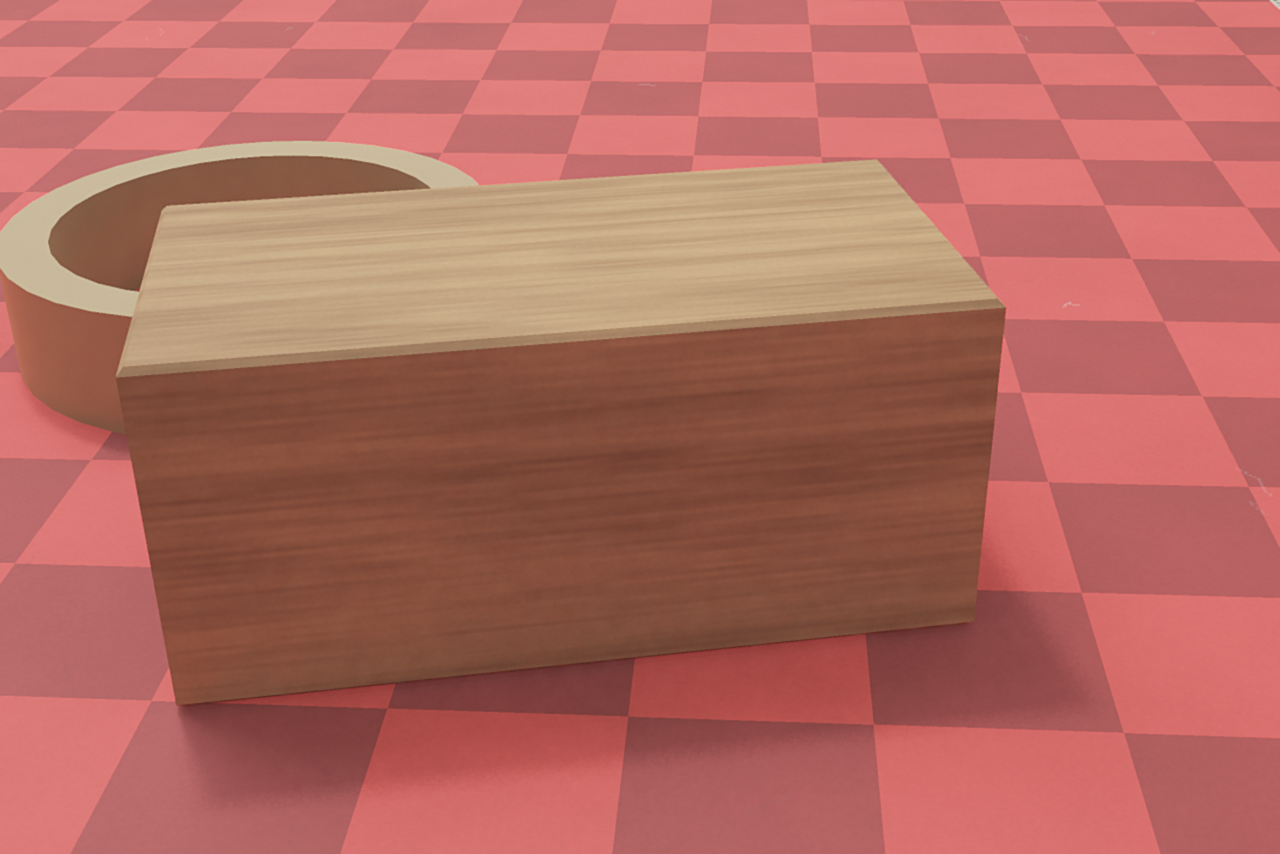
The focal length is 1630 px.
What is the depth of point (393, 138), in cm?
44.2
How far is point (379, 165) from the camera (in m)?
0.35
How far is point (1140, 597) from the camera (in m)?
0.25
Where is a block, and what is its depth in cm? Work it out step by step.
Position in the image: (554, 425)
Endpoints: (131, 460), (999, 369)
Apparent size = √((999 - 131)² + (460 - 369)²) = 873 px
Actual size ≈ 11.4 cm
Depth = focal length × actual size / apparent size = 1630 × 11.4 / 873 = 21.3 cm
